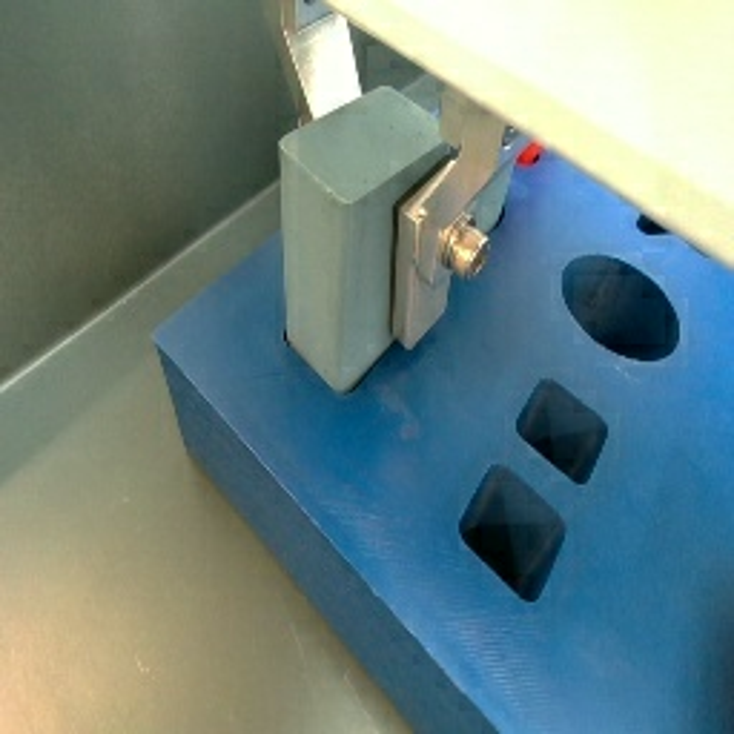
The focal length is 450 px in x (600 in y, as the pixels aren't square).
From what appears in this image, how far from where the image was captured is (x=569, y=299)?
0.172 meters

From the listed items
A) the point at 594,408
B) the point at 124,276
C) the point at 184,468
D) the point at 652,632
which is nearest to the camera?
the point at 652,632

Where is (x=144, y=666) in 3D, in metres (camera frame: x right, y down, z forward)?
(-0.065, 0.069, 0.135)

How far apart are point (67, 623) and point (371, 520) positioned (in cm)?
10.3

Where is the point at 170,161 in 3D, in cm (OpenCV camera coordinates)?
(-9.0, -7.4, 21.4)

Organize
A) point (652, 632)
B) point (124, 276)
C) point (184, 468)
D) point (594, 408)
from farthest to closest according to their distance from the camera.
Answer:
point (124, 276) → point (184, 468) → point (594, 408) → point (652, 632)

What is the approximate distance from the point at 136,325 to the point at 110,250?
0.028 m

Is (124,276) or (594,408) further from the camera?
(124,276)

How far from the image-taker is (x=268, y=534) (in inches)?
5.78

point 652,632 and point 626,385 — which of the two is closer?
point 652,632

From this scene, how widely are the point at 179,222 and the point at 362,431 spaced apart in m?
0.150

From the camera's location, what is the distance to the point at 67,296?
191 mm

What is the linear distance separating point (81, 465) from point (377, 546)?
0.399ft

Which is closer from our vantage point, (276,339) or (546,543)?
(546,543)

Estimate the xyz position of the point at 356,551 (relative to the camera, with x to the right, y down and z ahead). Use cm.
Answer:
(0.0, 3.4, 11.0)

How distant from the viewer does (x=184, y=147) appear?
0.714 ft

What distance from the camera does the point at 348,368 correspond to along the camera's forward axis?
127mm

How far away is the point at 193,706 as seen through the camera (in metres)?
0.131

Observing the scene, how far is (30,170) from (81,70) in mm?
37

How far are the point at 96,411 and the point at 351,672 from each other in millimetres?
125

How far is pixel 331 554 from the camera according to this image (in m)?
0.115

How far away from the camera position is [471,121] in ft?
0.318

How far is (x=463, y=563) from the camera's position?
0.357ft
